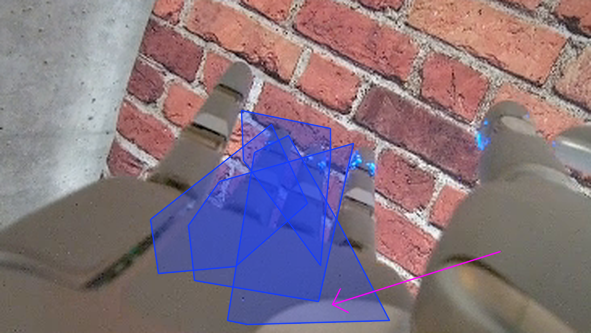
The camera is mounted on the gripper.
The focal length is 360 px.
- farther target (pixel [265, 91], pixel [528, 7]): pixel [265, 91]
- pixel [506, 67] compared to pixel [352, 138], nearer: pixel [506, 67]
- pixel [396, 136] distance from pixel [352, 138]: 6.1 centimetres
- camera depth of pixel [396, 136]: 47.7 centimetres
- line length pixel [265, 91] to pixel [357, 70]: 14.1 centimetres
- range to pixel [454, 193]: 45.7 centimetres
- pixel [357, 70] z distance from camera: 48.7 centimetres
